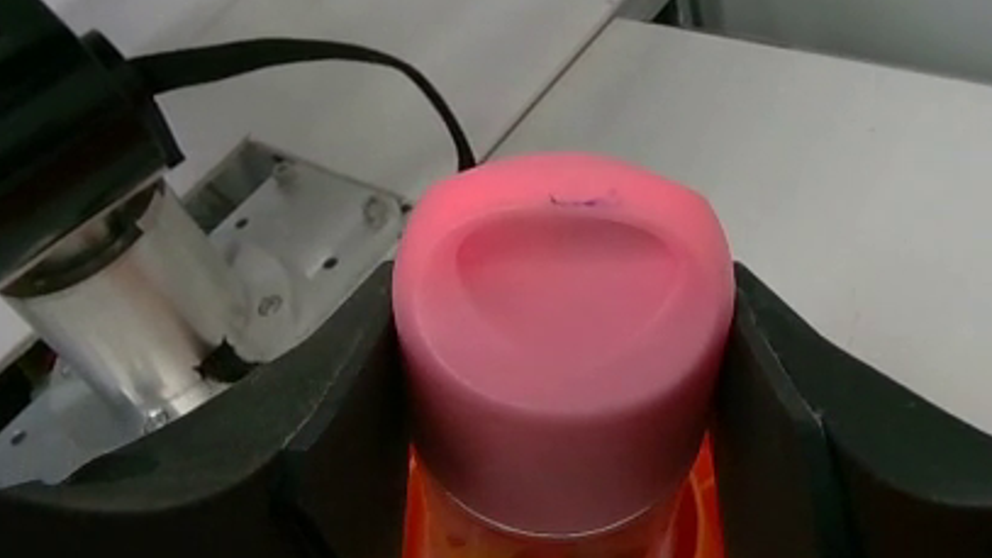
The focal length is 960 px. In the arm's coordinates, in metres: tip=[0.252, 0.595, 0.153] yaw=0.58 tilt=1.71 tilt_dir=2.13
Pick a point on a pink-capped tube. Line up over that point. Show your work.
Pink-capped tube: pixel (564, 288)
Going straight down, the gripper lands at: (562, 292)
Offset right in the picture ~ 0.006 m
Offset up in the picture ~ -0.023 m
Picture right, in the arm's axes = (cos(yaw), sin(yaw)) = (cos(0.58), sin(0.58)) = (0.836, 0.548)
Picture up, in the arm's axes = (-sin(yaw), cos(yaw)) = (-0.548, 0.836)
Move = offset right * picture right + offset up * picture up = 0.006 * (0.836, 0.548) + (-0.023) * (-0.548, 0.836) = (0.018, -0.016) m
New position = tip + move = (0.252, 0.595) + (0.018, -0.016) = (0.270, 0.579) m
Length of the move = sqrt(0.018**2 + (-0.016)**2) = 0.024 m
Lined up before moving (within 0.02 m)? 0.024 >= 0.02, so no
